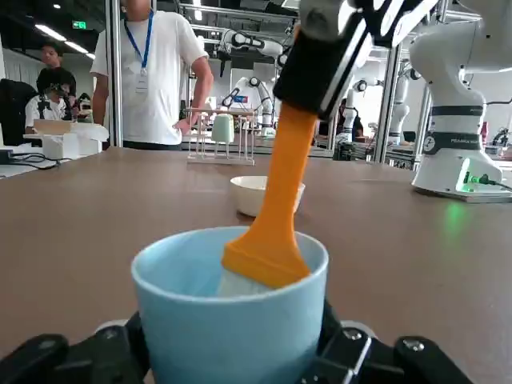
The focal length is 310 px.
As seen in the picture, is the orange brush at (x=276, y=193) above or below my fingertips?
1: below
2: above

2

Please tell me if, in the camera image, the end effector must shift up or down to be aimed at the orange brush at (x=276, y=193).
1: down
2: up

2

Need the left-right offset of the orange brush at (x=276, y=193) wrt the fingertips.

16 mm right

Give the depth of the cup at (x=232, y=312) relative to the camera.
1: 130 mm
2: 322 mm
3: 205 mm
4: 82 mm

4

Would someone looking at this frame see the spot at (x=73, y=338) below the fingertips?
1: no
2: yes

2

